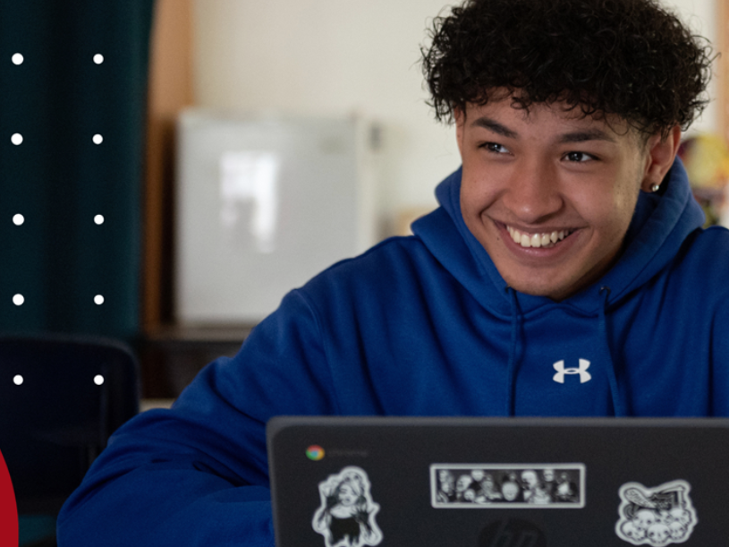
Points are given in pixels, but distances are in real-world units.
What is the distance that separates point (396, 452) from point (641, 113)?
23.3 inches

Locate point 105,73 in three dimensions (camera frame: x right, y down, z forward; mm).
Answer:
(-716, -551, 2463)

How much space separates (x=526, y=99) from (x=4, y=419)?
91cm

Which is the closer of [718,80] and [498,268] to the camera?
[498,268]

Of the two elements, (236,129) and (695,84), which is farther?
(236,129)

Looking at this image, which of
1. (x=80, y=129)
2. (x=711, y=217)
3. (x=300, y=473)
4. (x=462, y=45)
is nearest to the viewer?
(x=300, y=473)

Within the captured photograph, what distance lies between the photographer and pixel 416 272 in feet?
3.90

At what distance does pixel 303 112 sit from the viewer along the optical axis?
361 centimetres

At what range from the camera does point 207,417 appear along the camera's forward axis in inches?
41.8

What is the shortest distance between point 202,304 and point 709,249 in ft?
7.41

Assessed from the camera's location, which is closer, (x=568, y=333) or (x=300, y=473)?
(x=300, y=473)

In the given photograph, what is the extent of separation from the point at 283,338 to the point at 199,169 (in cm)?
213

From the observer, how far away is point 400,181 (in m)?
3.62

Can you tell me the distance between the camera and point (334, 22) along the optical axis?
11.9ft

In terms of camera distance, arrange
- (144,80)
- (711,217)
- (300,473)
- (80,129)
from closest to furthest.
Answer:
1. (300,473)
2. (711,217)
3. (80,129)
4. (144,80)

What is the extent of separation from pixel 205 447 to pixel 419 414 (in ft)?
0.87

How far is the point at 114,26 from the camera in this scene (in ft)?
8.16

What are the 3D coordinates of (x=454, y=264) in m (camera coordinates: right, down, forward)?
(0.12, -0.01, 1.13)

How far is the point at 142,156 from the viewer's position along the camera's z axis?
2.91 meters

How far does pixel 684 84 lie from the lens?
3.41ft

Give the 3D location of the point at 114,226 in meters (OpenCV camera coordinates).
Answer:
(-0.72, -0.14, 2.56)

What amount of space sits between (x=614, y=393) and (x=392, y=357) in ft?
0.91

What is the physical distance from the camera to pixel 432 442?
0.56 meters
